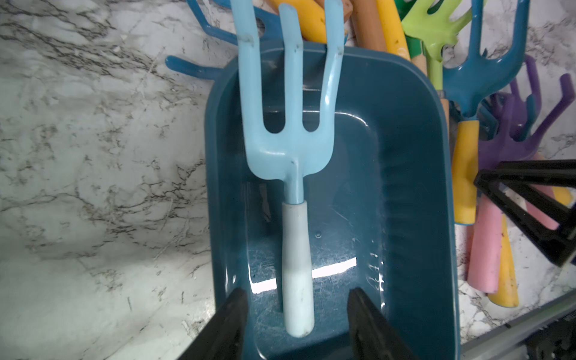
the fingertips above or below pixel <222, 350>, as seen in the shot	above
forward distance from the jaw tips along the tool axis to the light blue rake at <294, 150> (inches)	2.2
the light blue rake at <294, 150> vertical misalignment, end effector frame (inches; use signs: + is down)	-2.0
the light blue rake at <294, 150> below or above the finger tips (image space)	above
